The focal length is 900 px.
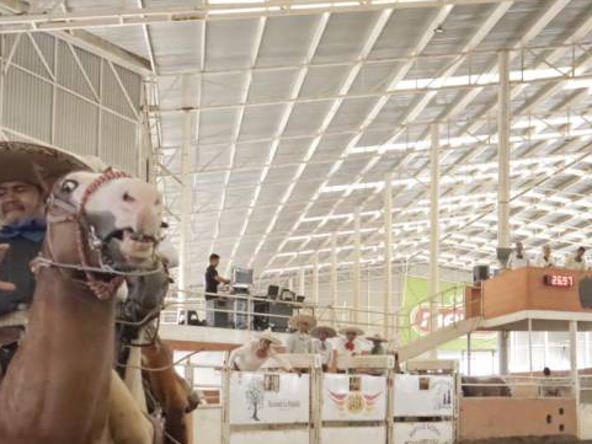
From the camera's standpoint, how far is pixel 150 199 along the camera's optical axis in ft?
9.46

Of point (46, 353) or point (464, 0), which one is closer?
point (46, 353)

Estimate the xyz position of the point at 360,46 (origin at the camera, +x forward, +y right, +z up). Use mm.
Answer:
(20086, 1466, 3770)

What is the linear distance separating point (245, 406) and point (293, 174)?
17.6 m

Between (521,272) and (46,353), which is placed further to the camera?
(521,272)

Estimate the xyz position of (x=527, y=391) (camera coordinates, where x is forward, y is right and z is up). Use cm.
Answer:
(1943, 518, -378)

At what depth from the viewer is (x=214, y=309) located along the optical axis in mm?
20269

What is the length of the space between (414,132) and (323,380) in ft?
49.8

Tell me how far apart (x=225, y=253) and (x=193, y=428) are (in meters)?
32.8

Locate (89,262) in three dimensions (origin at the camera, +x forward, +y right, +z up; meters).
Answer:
(2.80, -0.60, -0.13)

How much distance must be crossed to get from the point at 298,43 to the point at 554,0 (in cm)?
550

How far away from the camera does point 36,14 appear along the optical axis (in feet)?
45.7

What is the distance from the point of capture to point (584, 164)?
32.3m

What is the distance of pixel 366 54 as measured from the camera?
20.4 meters

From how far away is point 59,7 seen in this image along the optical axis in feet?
48.9

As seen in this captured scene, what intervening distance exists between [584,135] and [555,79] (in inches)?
289

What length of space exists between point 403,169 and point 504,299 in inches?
507

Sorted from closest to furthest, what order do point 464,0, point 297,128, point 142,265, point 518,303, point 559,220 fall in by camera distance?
1. point 142,265
2. point 464,0
3. point 518,303
4. point 297,128
5. point 559,220

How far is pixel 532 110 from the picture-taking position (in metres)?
26.8

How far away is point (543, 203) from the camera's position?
37.8 m

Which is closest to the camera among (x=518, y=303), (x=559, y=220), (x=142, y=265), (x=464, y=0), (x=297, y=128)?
(x=142, y=265)

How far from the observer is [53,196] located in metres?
3.01

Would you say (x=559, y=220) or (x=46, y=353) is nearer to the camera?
(x=46, y=353)
